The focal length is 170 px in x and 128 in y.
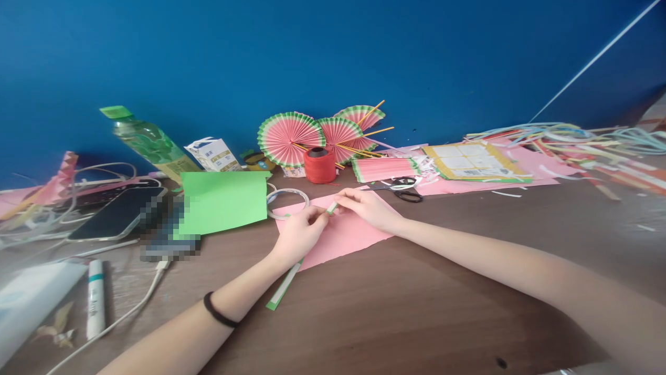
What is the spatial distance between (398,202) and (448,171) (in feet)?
0.60

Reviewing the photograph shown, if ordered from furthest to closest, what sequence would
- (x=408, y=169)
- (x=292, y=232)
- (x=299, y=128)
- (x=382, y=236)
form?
1. (x=408, y=169)
2. (x=299, y=128)
3. (x=382, y=236)
4. (x=292, y=232)

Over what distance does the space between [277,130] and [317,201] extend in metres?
0.21

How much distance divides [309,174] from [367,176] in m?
0.14

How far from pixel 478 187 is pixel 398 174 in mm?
159

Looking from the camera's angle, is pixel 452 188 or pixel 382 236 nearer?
pixel 382 236

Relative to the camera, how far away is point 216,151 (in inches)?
12.61

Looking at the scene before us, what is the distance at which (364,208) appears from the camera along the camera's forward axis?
251mm

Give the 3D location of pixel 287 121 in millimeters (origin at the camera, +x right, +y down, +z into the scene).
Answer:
(-92, -177, 339)

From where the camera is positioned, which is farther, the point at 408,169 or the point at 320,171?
the point at 408,169

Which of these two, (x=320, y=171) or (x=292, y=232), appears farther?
(x=320, y=171)

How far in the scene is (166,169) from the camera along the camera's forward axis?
0.34 m

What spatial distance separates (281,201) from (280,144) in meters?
0.16

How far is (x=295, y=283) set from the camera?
219 millimetres

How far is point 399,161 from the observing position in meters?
0.41

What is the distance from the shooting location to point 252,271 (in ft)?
0.62

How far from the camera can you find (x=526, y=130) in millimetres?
480

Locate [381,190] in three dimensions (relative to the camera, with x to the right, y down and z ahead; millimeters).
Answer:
(102, 9, 359)

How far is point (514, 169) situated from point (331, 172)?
0.42 metres

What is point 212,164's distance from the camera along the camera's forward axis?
321mm

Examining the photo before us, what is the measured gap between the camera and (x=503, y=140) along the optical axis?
0.47m

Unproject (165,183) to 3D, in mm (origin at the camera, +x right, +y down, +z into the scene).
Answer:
(-422, -15, 409)

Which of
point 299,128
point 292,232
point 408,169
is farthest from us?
point 408,169
